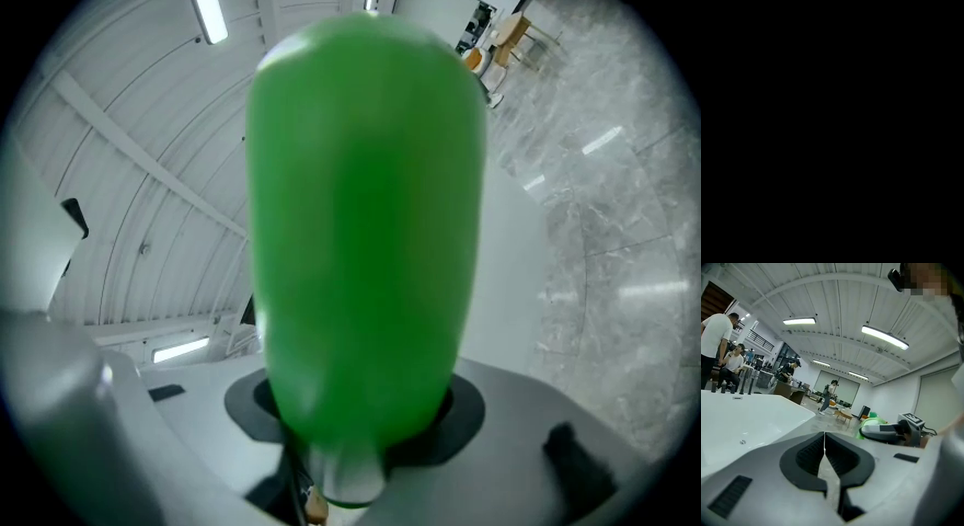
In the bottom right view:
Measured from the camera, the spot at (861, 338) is 2.14 meters away.
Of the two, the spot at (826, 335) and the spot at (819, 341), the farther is the spot at (819, 341).
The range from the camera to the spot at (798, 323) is 1.74 meters.
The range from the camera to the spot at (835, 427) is 2.40 meters.
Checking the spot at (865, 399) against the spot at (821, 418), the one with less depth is the spot at (821, 418).
